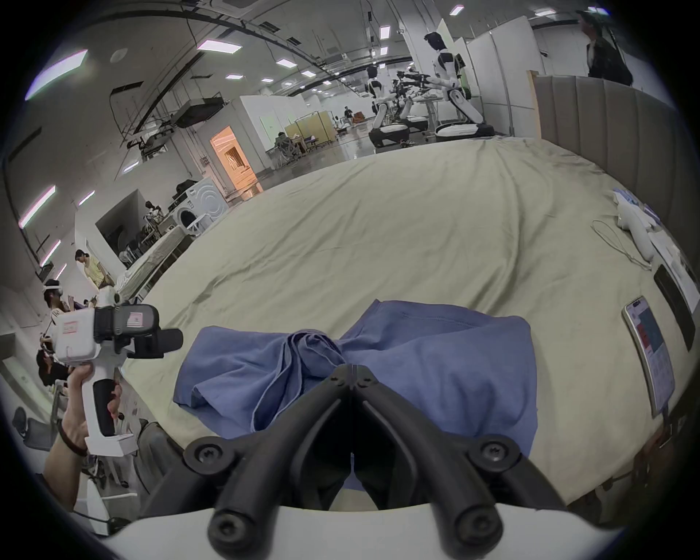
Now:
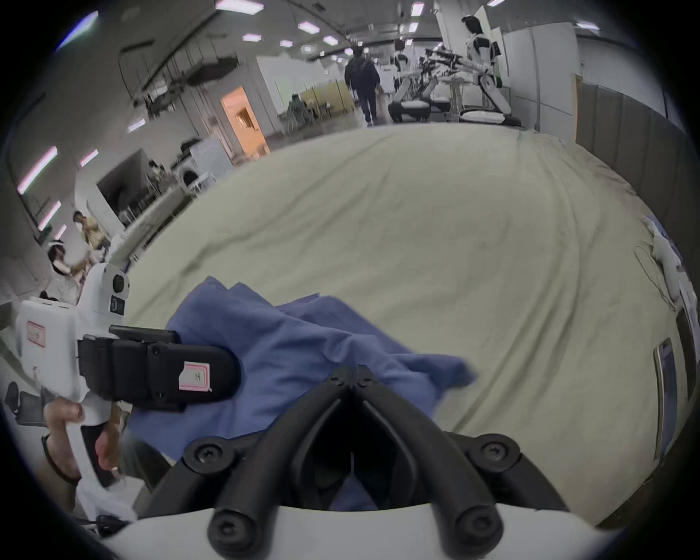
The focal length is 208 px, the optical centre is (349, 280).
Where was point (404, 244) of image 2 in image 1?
[365, 262]
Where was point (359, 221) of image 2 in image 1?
[333, 248]
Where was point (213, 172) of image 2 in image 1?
[210, 213]
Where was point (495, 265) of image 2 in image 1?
[437, 266]
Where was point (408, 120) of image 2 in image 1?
[388, 144]
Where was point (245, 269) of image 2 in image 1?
[247, 295]
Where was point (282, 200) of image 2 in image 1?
[273, 237]
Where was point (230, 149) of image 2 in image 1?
[223, 188]
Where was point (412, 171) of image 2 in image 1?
[378, 200]
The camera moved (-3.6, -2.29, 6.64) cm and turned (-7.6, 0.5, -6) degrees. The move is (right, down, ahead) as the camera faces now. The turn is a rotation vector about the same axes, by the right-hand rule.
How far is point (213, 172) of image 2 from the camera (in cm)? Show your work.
In image 1: (210, 213)
Lens distortion: too large to triangulate
Depth: about 208.0 cm
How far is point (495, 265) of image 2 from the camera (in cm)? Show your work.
In image 1: (437, 266)
Lens distortion: too large to triangulate
Depth: about 17.6 cm
